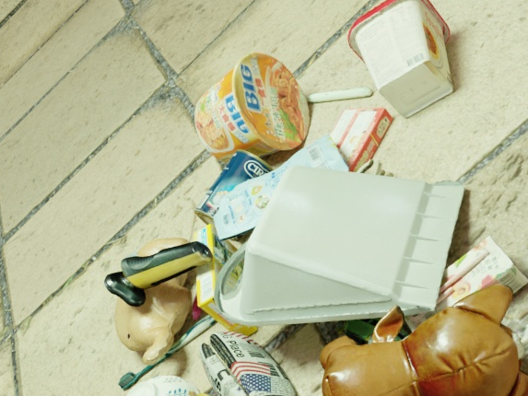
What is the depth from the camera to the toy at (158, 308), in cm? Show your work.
Edges: (182, 238), (136, 352)
True size across the line of sight ≈ 17.3 cm
Apparent size = √((182 − 136)² + (352 − 238)²) = 123 px
Focal length ≈ 850 px
Distance = focal length × true size ÷ apparent size = 850 × 17.3 ÷ 123 = 119.6 cm
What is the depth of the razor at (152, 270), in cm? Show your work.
Edges: (114, 294), (198, 241)
True size across the line of sight ≈ 12.9 cm
Apparent size = √((198 − 114)² + (294 − 241)²) = 99 px
Distance = focal length × true size ÷ apparent size = 850 × 12.9 ÷ 99 = 110.8 cm
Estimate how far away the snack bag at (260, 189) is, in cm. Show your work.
Edges: (215, 225), (338, 149)
True size across the line of sight ≈ 19.0 cm
Apparent size = √((338 − 215)² + (225 − 149)²) = 145 px
Distance = focal length × true size ÷ apparent size = 850 × 19.0 ÷ 145 = 111.4 cm
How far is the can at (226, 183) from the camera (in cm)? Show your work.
Edges: (196, 215), (260, 157)
True size across the line of sight ≈ 12.2 cm
Apparent size = √((260 − 196)² + (215 − 157)²) = 86 px
Distance = focal length × true size ÷ apparent size = 850 × 12.2 ÷ 86 = 120.6 cm
